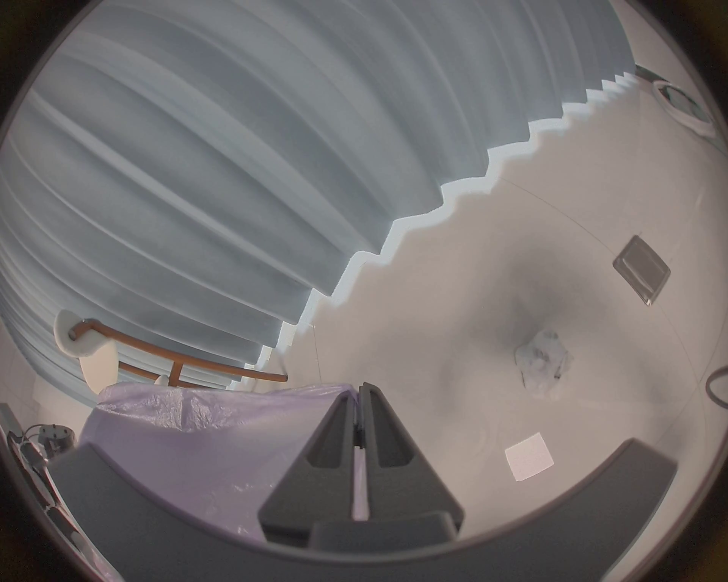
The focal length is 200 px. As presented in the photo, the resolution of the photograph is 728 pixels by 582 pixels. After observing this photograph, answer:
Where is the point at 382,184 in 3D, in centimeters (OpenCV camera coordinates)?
(5.2, -29.5, 49.7)

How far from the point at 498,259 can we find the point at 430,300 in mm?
186

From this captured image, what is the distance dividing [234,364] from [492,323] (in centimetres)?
111.5

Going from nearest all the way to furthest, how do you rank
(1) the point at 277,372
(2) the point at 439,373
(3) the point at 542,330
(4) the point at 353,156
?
(3) the point at 542,330 → (2) the point at 439,373 → (4) the point at 353,156 → (1) the point at 277,372

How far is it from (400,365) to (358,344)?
0.488ft

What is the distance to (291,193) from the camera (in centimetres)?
46.6

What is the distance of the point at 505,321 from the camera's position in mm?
329

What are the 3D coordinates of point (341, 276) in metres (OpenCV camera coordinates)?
(-0.074, -0.053, 0.667)

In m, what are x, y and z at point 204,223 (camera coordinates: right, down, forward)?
(-0.383, -0.164, 0.377)

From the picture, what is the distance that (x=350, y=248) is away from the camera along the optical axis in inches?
25.54

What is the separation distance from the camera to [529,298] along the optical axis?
1.027 feet

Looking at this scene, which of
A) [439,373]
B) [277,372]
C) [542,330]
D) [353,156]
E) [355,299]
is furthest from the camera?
[277,372]

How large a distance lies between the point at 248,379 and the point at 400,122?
1.222 metres

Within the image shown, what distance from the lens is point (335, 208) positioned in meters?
0.453

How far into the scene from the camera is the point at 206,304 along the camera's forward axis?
0.580m

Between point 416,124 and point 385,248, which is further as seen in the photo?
point 385,248

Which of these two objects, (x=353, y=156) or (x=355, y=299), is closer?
(x=353, y=156)

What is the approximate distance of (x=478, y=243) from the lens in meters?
0.434

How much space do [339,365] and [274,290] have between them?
1.109ft

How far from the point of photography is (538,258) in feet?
1.063

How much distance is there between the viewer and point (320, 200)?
1.411 ft

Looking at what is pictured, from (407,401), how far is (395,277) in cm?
32.9
